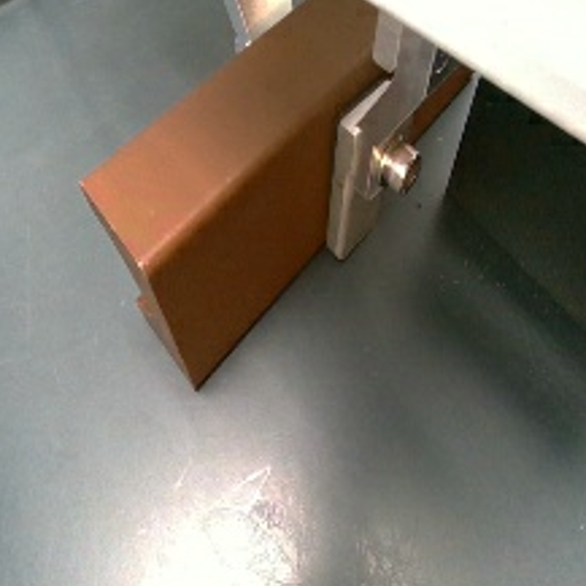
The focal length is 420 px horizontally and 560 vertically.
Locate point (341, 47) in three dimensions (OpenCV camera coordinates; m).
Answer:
(0.014, -0.054, 0.122)

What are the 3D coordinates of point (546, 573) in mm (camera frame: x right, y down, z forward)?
(61, 51, 103)

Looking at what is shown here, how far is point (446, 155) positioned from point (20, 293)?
157 mm

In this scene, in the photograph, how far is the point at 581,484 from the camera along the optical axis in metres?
0.111

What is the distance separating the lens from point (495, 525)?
4.25 inches

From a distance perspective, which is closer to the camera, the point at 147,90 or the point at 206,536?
the point at 206,536

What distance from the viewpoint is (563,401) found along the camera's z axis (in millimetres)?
120

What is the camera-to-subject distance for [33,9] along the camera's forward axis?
0.686ft

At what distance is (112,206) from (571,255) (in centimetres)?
12.6

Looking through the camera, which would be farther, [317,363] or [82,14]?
[82,14]

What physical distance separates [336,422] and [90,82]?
0.511 feet

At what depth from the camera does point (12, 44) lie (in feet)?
0.648

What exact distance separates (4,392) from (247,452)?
0.249 feet

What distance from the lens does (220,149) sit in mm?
105

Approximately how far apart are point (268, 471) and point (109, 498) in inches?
1.70

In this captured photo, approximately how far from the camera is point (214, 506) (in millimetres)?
111

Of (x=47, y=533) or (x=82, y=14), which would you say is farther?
(x=82, y=14)

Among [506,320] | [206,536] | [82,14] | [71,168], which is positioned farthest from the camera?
[82,14]

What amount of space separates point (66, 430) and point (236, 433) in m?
0.050

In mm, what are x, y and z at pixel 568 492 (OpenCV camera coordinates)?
(71, 39, 111)

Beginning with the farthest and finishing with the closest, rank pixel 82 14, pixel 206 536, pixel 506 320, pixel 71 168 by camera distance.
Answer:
pixel 82 14 > pixel 71 168 > pixel 506 320 > pixel 206 536

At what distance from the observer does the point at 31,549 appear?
108 millimetres

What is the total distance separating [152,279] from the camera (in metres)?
0.095
